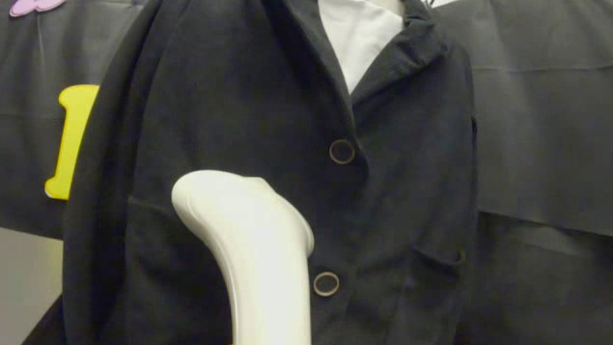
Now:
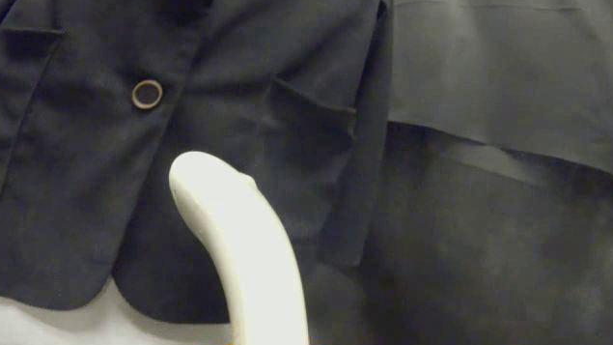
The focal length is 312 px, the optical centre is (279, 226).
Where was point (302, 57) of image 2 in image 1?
[433, 203]
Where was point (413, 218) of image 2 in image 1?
[486, 291]
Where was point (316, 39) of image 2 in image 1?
[440, 182]
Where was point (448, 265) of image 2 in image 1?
[515, 328]
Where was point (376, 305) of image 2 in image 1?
out of view
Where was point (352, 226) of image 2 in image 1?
[455, 321]
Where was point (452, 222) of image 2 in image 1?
[518, 293]
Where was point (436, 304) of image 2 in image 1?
out of view
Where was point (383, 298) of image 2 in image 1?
out of view
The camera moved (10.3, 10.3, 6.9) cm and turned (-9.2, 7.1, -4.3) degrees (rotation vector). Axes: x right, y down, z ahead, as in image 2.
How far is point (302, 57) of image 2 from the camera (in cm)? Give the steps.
Match in image 1: (433, 203)
Lens distortion: too large to triangulate
Depth by eye ~ 22.8 cm
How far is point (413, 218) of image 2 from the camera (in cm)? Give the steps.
Match in image 1: (486, 291)
Lens distortion: too large to triangulate
Depth by eye ~ 48.8 cm
